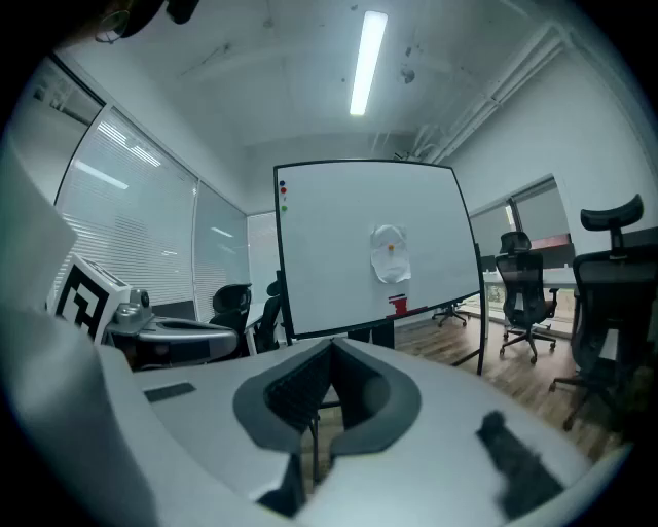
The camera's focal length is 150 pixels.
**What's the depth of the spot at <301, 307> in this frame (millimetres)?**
about 700mm

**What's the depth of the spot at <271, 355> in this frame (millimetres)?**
about 76mm

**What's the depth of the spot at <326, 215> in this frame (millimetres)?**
about 746mm

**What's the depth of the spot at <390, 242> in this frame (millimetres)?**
about 755mm

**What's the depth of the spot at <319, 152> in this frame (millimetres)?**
about 2666mm

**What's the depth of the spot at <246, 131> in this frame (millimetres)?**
about 1996mm

